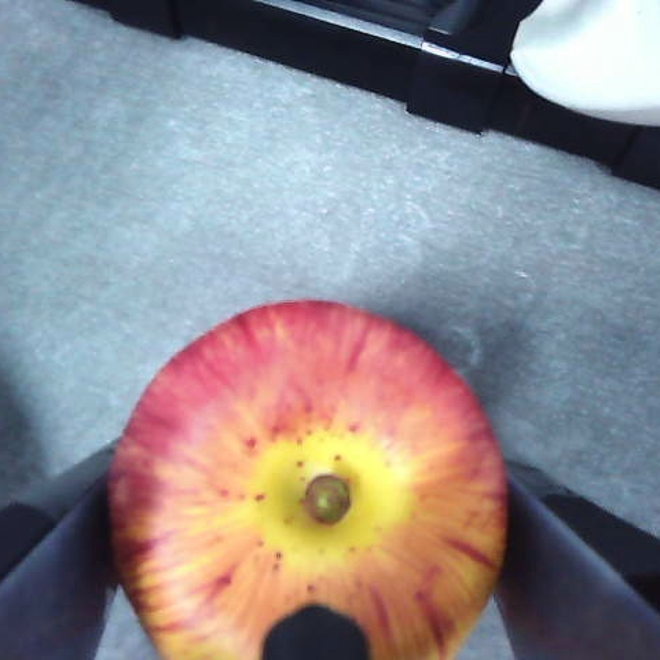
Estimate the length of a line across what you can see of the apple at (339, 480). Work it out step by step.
Actual size ≈ 6.3 cm
Opposite edges: (109, 480), (505, 480)
Apparent size = 505 - 109 = 396 px
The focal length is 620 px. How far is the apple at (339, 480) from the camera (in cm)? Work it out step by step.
Distance = focal length × actual size / apparent size = 620 × 6.3 / 396 = 9.9 cm
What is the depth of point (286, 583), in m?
0.087
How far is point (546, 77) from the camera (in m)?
0.145
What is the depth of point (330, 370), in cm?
9.9
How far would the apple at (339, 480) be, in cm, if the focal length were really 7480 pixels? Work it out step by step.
Distance = focal length × actual size / apparent size = 7480 × 6.3 / 396 = 119.0 cm
